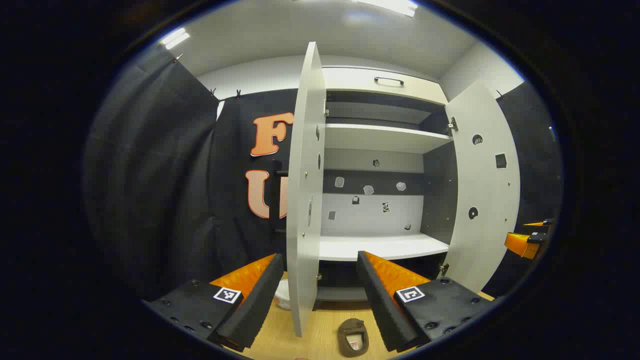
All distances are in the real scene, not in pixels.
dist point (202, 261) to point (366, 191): 1018 millimetres.
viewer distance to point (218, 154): 882 millimetres.
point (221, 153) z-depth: 897 millimetres.
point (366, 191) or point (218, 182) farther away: Point (218, 182).
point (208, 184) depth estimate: 802 millimetres.
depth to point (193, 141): 725 millimetres.
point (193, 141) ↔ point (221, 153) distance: 226 millimetres.
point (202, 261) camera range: 634 millimetres.
